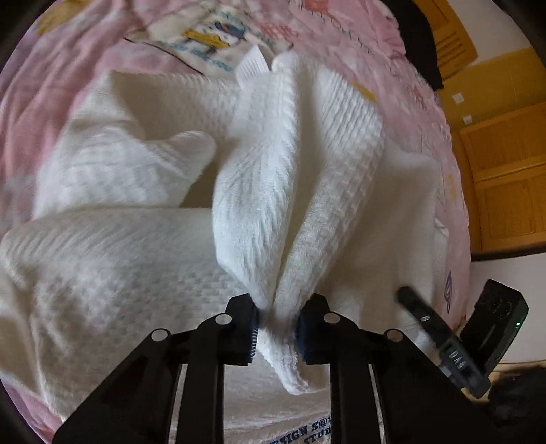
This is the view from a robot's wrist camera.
Along the viewing direction, how far away is the white knitted garment at column 137, row 260 in metres? Reply in plain English. -> The distance from the camera to the white knitted garment at column 137, row 260 is 0.098 meters.
